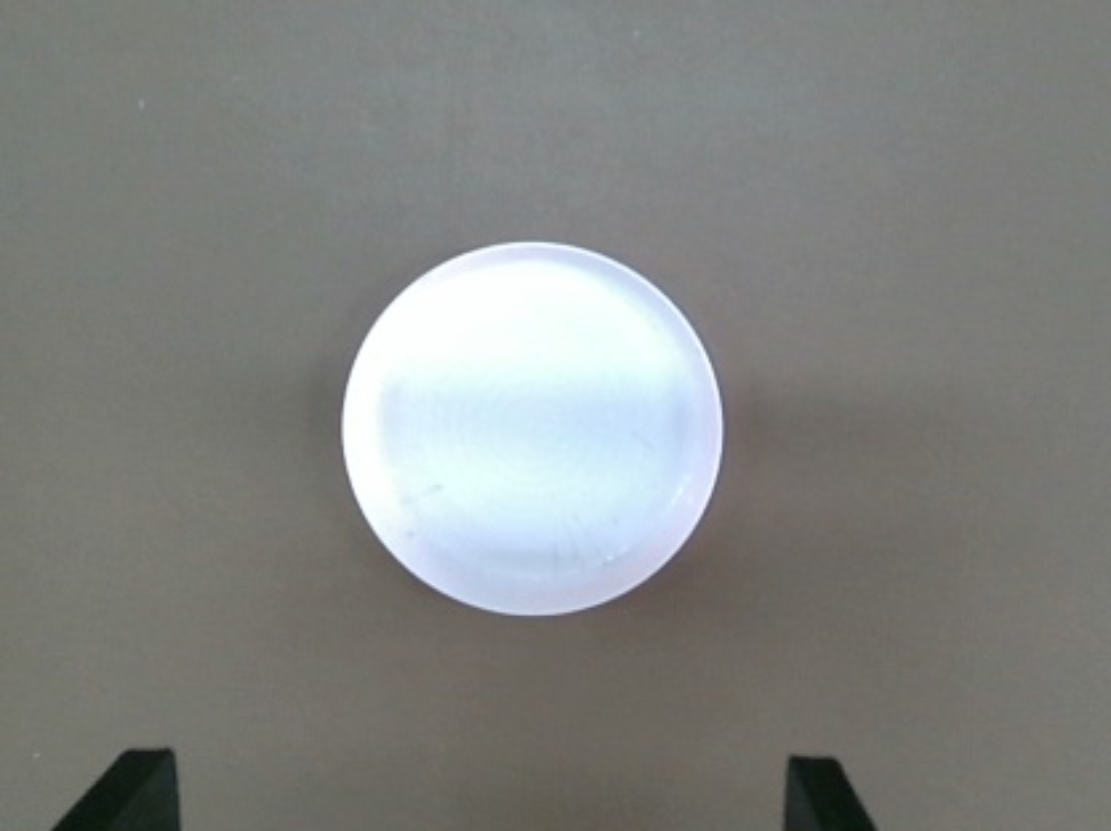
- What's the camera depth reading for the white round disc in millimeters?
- 521 millimeters.
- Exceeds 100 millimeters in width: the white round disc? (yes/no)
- Yes.
